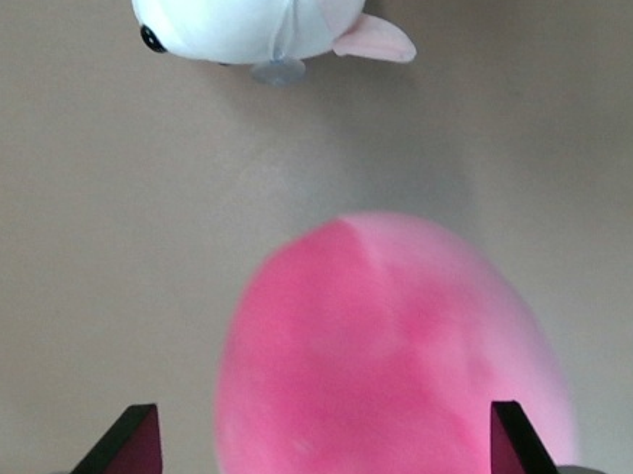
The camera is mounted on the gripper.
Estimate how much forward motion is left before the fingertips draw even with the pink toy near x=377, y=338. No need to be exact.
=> 7 cm
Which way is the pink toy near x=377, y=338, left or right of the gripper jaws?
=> right
